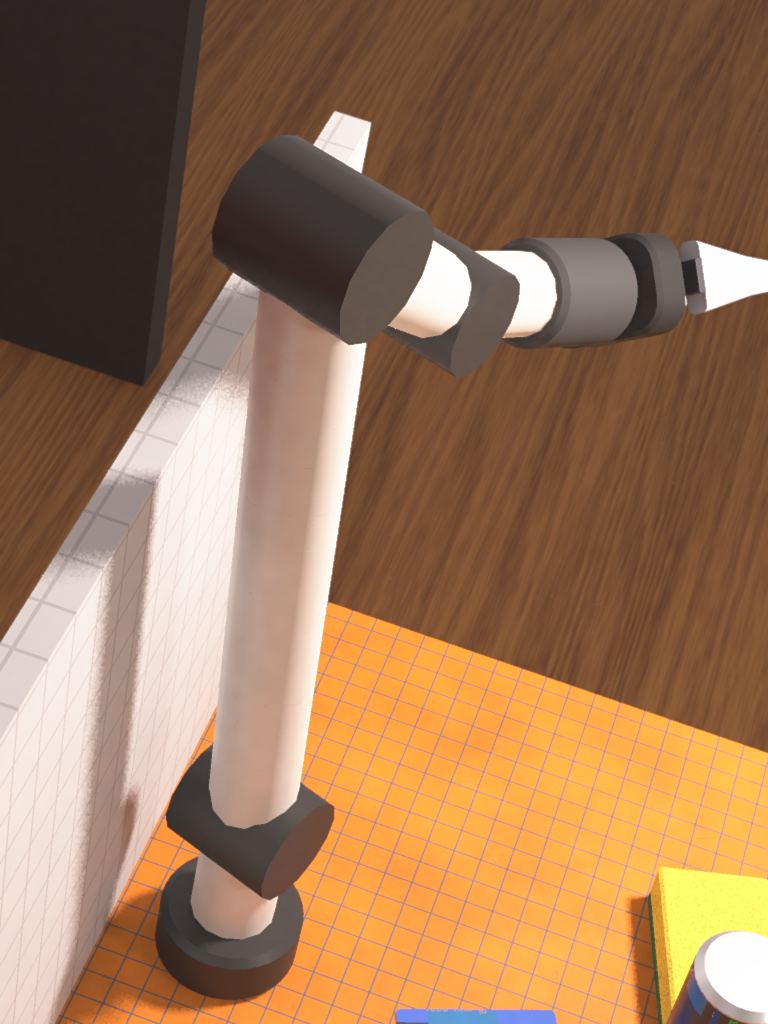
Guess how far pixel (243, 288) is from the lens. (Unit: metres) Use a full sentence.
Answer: From the lens, pixel (243, 288) is about 1.074 meters away.
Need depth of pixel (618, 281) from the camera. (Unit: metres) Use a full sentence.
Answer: From where the picture was taken, pixel (618, 281) is about 1.195 meters away.
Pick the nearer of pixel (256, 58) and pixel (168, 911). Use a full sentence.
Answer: Of pixel (256, 58) and pixel (168, 911), the one in front from the camera's view is pixel (168, 911).
